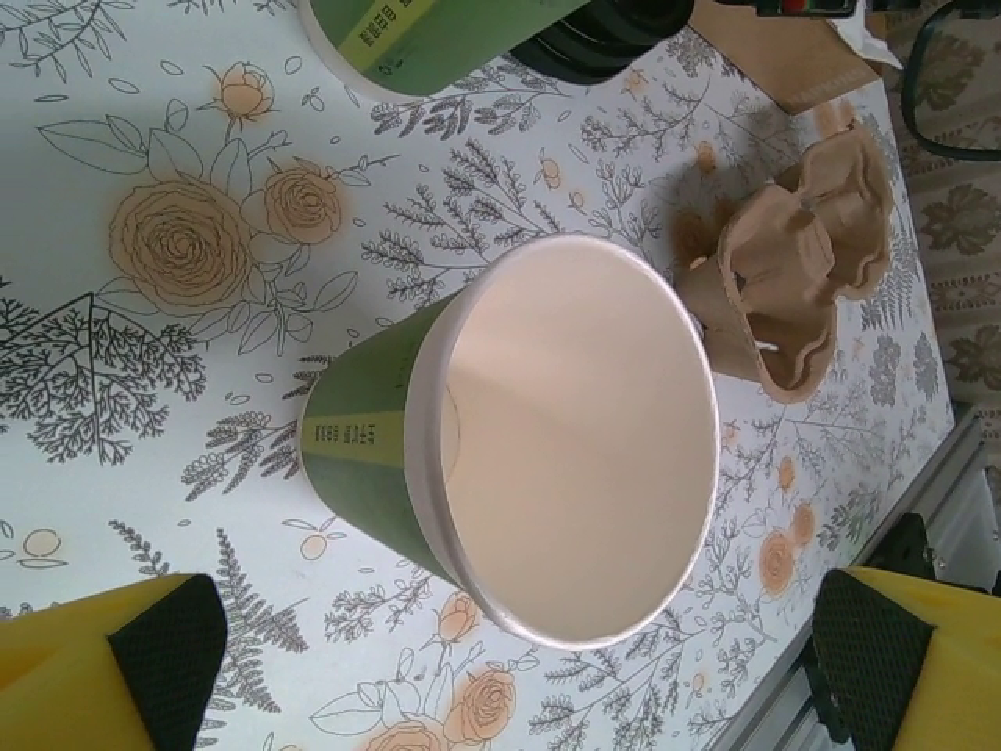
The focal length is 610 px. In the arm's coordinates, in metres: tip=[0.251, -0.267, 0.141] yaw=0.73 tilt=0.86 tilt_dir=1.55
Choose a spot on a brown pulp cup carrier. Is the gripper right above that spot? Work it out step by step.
Brown pulp cup carrier: at (798, 266)
Spot straight below the gripper: (455, 582)
Offset right in the picture ~ 0.273 m
Offset up in the picture ~ 0.126 m
Picture right, in the arm's axes = (cos(yaw), sin(yaw)) = (cos(0.73), sin(0.73)) = (0.745, 0.667)
Picture up, in the arm's axes = (-sin(yaw), cos(yaw)) = (-0.667, 0.745)
Move = offset right * picture right + offset up * picture up = 0.273 * (0.745, 0.667) + 0.126 * (-0.667, 0.745) = (0.119, 0.276) m
New position = tip + move = (0.251, -0.267) + (0.119, 0.276) = (0.370, 0.009) m
Distance to move = sqrt(0.119**2 + 0.276**2) = 0.301 m
Lined up (within 0.02 m)? 0.301 >= 0.02, so no
